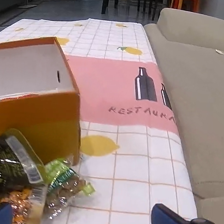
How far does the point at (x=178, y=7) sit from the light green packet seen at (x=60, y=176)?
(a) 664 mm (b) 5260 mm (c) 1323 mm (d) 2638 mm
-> d
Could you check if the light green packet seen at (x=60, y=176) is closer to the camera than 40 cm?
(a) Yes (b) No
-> a
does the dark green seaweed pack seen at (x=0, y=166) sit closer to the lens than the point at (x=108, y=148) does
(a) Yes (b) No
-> a
